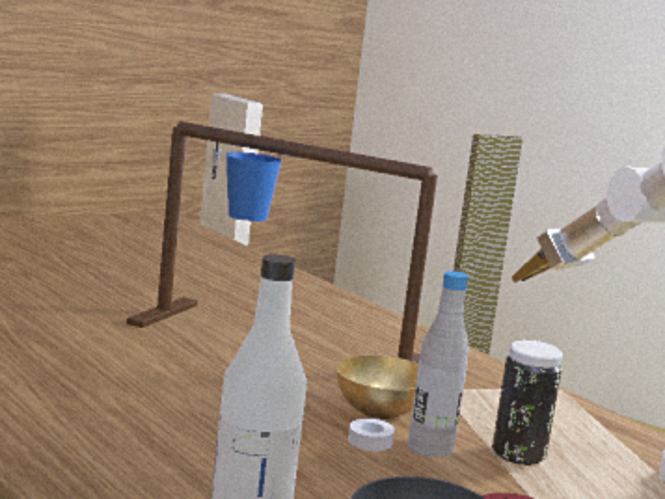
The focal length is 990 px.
Checking the spot at <505, 458> against the spot at <405, 332>, the one with less depth is the spot at <505, 458>.
From where the picture was taken, the bottle at <442, 375> is about 1.21 m away.
A string stretched from the bowl at <379, 377> to the spot at <30, 386> would measure 0.46 m.
